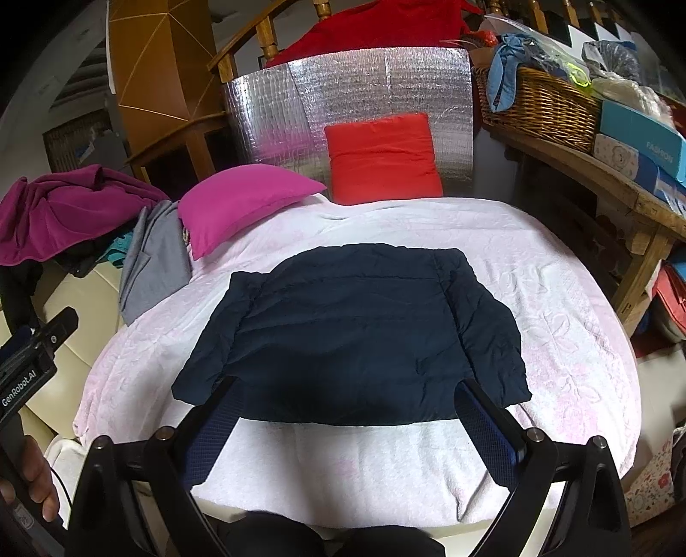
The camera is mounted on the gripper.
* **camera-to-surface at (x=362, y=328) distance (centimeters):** 33
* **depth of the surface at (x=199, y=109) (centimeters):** 70
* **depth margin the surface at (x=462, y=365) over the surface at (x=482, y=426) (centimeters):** 19
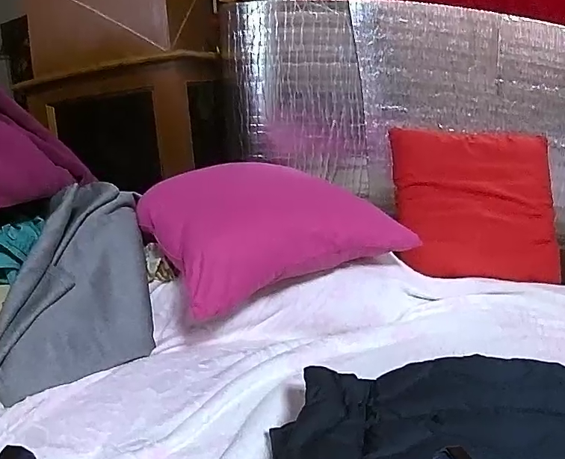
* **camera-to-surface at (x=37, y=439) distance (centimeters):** 45
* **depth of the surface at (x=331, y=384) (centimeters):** 46
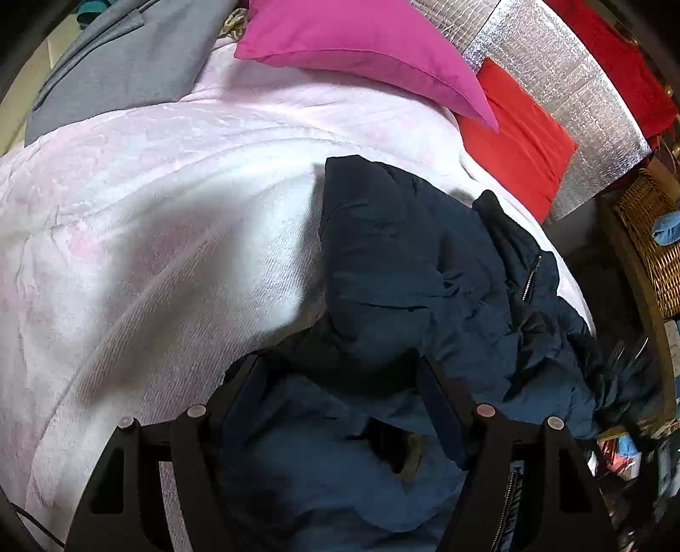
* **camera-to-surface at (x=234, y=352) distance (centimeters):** 12
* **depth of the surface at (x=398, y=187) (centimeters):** 20
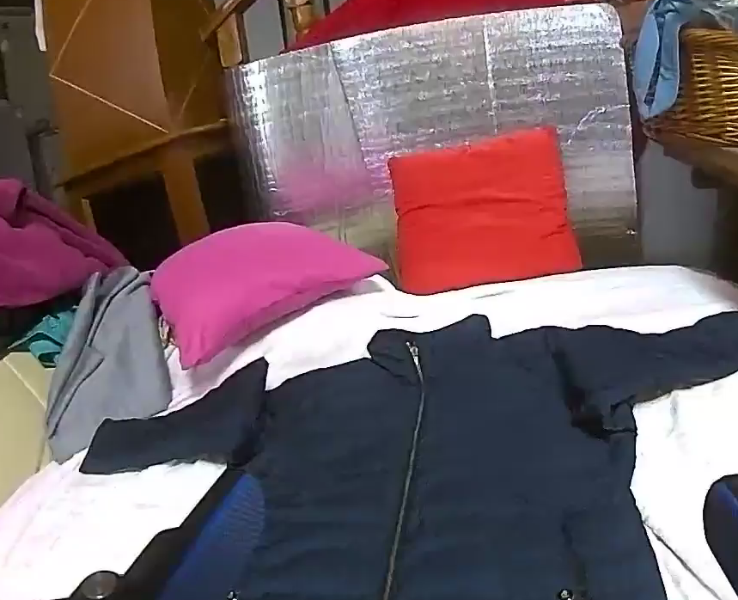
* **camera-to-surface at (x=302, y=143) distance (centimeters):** 131
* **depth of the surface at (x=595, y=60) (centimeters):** 105
